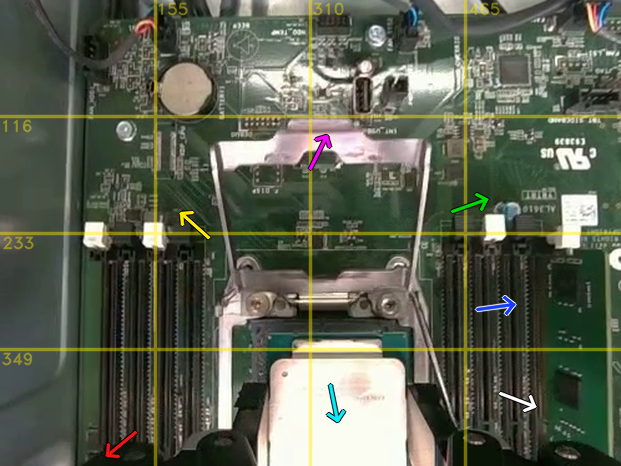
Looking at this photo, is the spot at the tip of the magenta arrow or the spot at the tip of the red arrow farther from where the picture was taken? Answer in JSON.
{"result": "spot at the tip of the magenta arrow"}
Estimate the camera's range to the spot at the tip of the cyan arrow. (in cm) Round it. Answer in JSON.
{"result_cm": 16}
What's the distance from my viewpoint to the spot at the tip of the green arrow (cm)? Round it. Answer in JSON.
{"result_cm": 18}
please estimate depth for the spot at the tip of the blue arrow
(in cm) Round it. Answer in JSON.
{"result_cm": 18}
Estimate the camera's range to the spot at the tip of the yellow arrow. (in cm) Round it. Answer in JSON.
{"result_cm": 18}
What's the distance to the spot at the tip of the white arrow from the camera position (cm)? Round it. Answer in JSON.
{"result_cm": 18}
